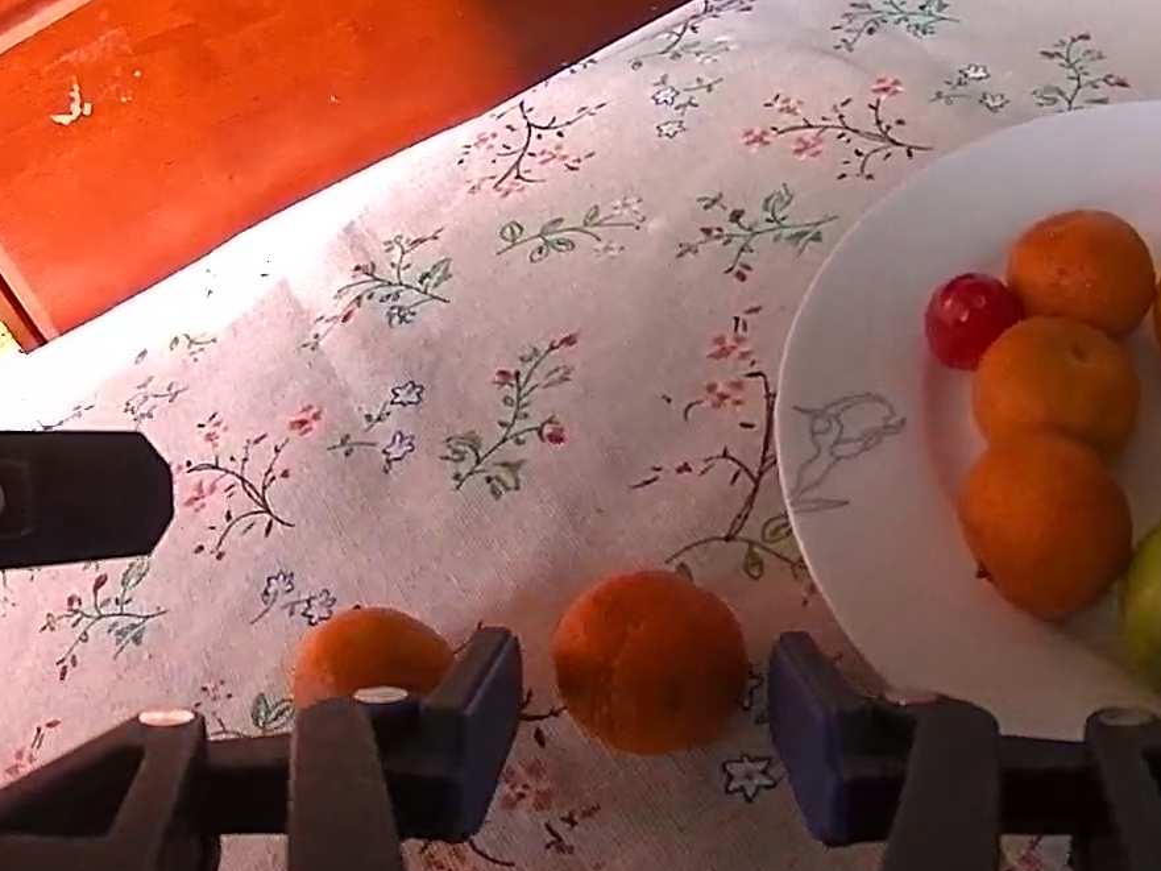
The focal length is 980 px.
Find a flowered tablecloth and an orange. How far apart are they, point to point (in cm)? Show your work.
Flowered tablecloth: pixel (521, 276), depth ≈ 28.0 cm
Orange: pixel (650, 660), depth ≈ 15.6 cm
Offset in the image plane ≈ 8.8 cm
Depth offset = 28.0 − 15.6 = 12.4 cm
Total distance = √(offset in the image plane² + depth offset²) = √(8.8² + 12.4²) = 15.2 cm
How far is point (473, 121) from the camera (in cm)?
34.6
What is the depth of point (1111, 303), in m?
0.179
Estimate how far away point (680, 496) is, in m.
0.208
